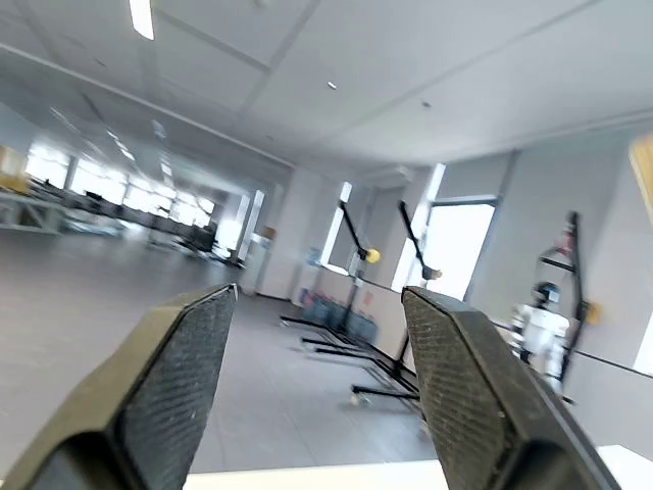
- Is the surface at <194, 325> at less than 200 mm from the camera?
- Yes
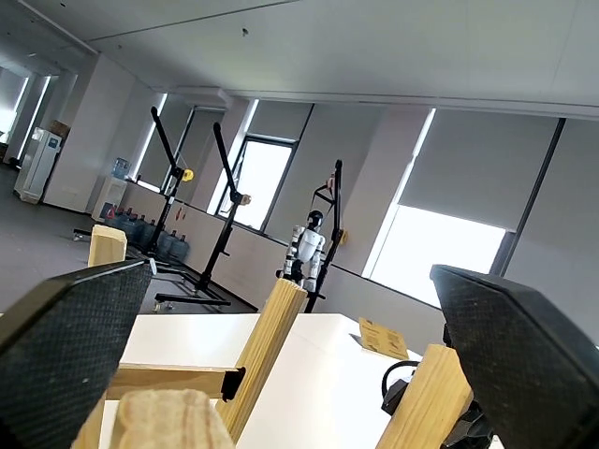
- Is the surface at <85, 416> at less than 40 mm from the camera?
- No
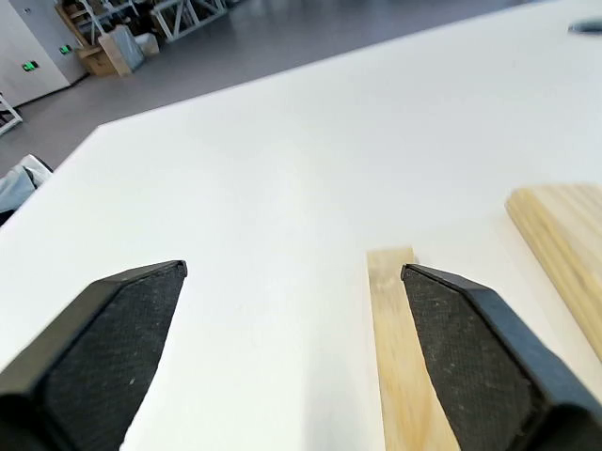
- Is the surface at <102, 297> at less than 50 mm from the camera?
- No
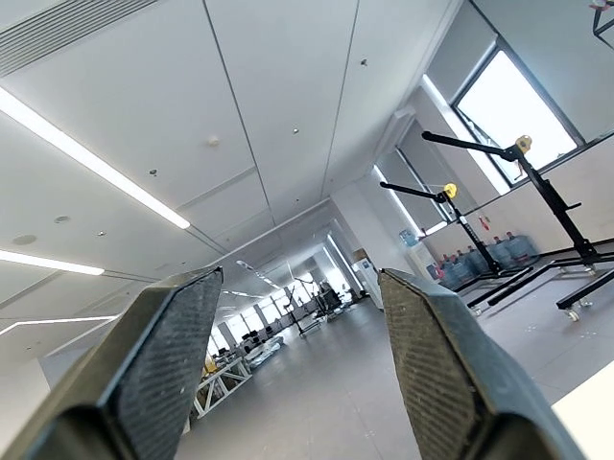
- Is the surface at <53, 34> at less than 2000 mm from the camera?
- Yes
